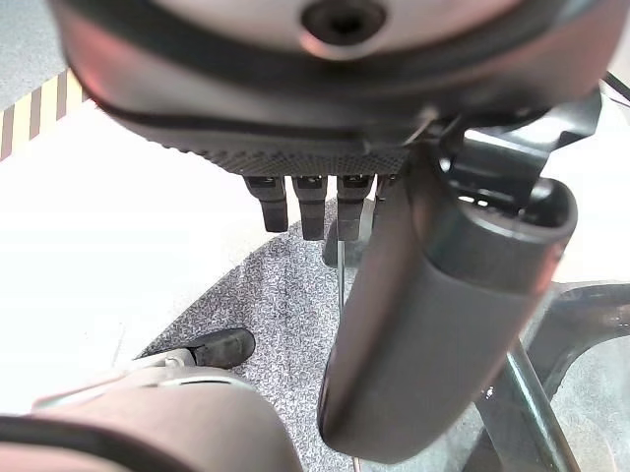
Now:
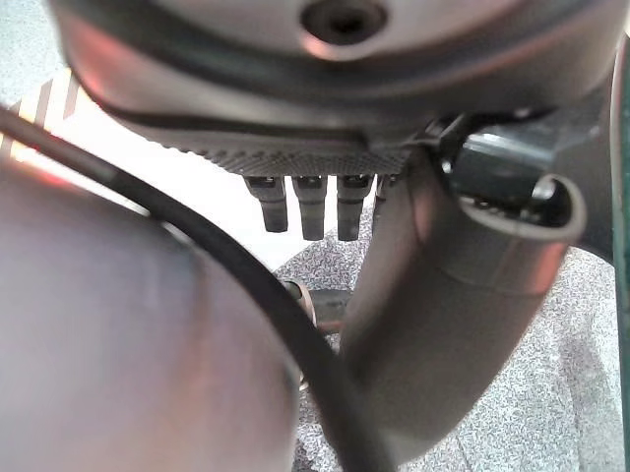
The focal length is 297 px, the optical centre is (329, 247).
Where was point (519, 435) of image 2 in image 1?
hidden
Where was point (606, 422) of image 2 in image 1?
hidden
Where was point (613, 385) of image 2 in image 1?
hidden
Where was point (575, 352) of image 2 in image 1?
hidden
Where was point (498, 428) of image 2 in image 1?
hidden
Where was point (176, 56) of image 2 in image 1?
on the gripper
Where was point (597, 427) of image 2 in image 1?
hidden
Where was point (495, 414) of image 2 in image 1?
hidden
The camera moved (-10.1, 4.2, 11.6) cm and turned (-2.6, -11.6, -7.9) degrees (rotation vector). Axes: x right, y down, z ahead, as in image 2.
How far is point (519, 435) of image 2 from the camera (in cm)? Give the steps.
In image 1: hidden, so can't triangulate
Depth ≈ 50.2 cm
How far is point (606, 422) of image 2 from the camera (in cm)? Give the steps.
In image 1: hidden, so can't triangulate
Depth ≈ 51.1 cm
